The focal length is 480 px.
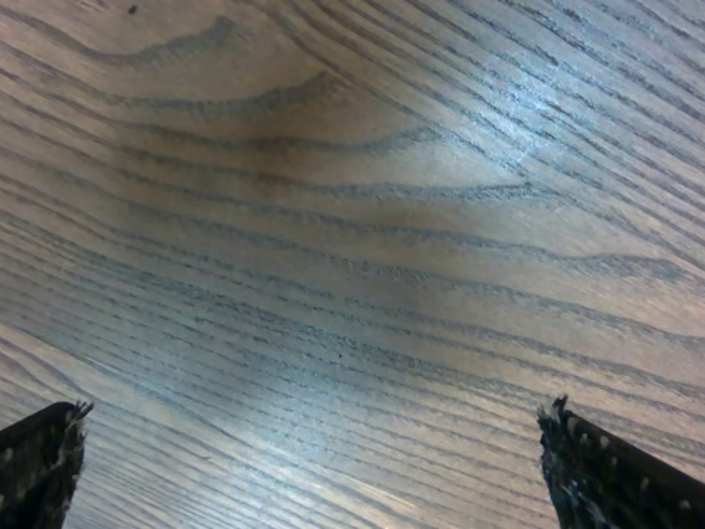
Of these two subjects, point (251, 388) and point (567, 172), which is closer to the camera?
point (567, 172)

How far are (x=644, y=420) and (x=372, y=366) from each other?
93mm

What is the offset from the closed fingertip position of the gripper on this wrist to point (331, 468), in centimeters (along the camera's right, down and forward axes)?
(0.0, 4.1, 7.9)

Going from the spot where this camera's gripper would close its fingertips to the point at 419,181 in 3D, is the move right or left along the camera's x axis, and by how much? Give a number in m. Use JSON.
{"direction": "right", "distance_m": 0.027}

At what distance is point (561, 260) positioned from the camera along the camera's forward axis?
14.7 centimetres

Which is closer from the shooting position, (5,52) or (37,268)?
(5,52)

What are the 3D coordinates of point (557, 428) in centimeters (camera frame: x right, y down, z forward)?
(3.9, 3.2, 9.4)

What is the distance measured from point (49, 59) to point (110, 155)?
0.099 ft

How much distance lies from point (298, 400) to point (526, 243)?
90 millimetres

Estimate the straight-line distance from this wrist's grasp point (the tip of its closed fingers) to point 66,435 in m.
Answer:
0.047

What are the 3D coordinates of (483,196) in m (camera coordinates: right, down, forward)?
(0.038, -0.020, 0.141)

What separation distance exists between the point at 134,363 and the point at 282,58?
111 mm

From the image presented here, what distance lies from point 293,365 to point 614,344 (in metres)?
0.103

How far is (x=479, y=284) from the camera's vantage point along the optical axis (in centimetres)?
15.0

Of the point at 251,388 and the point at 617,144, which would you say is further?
the point at 251,388

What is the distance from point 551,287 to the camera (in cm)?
15.0

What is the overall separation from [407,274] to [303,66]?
0.067m

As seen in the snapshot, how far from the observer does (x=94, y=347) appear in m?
0.158

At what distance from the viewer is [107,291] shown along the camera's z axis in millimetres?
151

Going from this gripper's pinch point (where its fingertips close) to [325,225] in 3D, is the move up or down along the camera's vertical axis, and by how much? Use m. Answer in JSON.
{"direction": "up", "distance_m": 0.046}

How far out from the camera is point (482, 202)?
141mm

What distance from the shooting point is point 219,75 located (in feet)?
0.425

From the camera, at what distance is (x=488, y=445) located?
6.69 inches

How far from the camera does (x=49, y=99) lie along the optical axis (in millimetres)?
131

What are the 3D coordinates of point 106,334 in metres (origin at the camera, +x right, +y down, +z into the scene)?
(-0.084, 0.024, 0.156)
